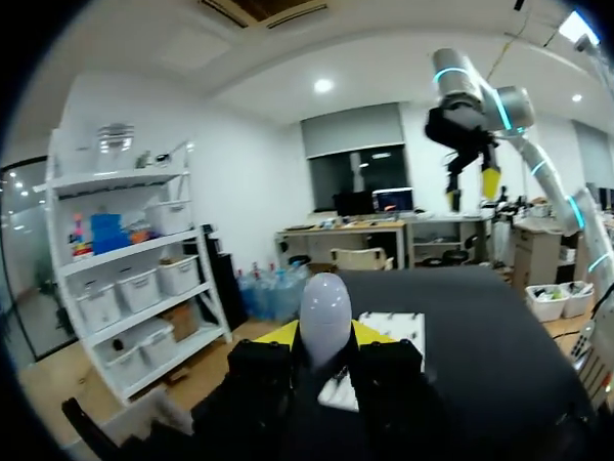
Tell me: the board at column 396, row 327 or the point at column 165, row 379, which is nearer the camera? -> The board at column 396, row 327
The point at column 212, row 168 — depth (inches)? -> Approximately 83.1 inches
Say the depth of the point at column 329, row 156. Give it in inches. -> Approximately 131.2 inches
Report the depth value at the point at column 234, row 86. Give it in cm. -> Approximately 184.1 centimeters
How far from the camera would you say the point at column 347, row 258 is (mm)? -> Approximately 1736 millimeters
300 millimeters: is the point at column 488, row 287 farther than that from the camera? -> Yes
